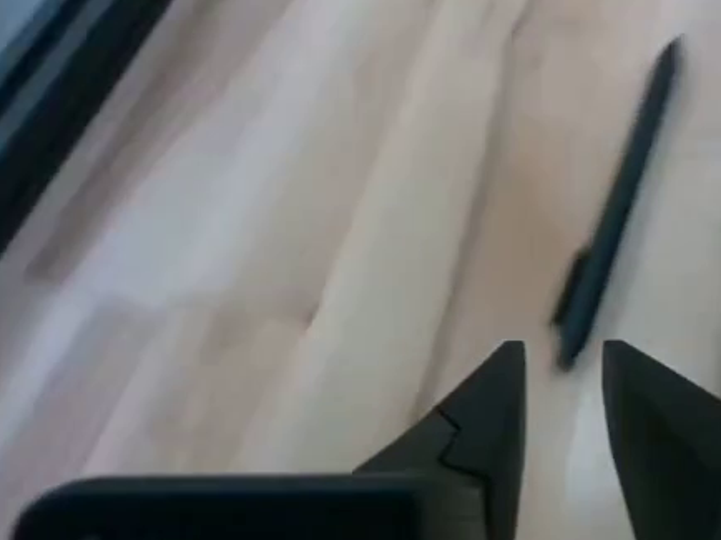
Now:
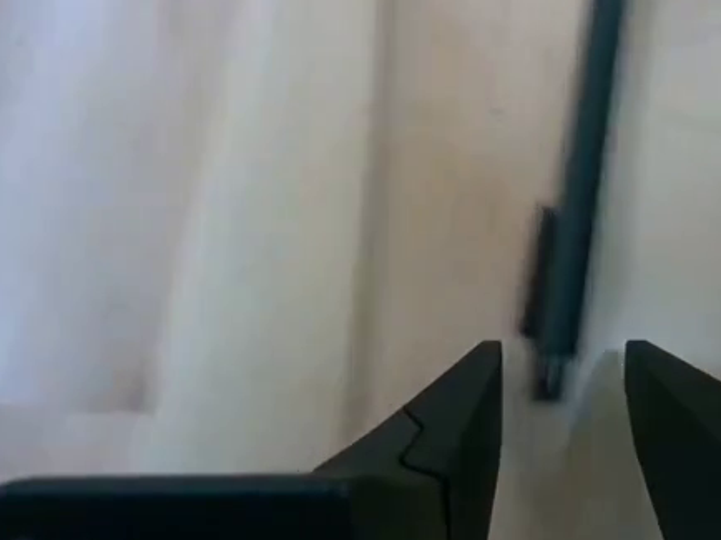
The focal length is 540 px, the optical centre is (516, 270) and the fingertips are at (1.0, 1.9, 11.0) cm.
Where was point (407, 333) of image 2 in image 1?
[479, 321]
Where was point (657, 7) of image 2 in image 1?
[679, 131]
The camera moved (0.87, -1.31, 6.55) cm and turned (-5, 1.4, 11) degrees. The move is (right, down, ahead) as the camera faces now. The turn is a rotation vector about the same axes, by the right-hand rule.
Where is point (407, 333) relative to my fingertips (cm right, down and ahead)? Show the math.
Match in image 1: (479, 321)
Lens distortion: small
Corrected for the turn = (479, 321) rotated by (5, -1.4, -11) degrees = (472, 281)
Parallax in x = 472 - 407 = 65 px
Pixels from centre = 472 - 516 = -44 px
Depth = (focal length × move right - pixels from centre × move ahead) / parallax = (540 × 0.87 - (-44) × 6.55) / 65 = (469.8 - (-288.2)) / 65 = 758 / 65 = 11.7 cm
Right of the camera = (x - centre x) × depth / focal length = (407 - 516) × 11.7 / 540 = -2.4 cm
Down from the camera = (y - centre y) × depth / focal length = (333 - 270) × 11.7 / 540 = 1.4 cm
From the fingertips = (right, down, depth) - fingertips = (-2.4, 1.4, 11.7) - (1.0, 1.9, 11.0) = (-3.4, -0.5, 0.7) cm
Between the fingers? maybe
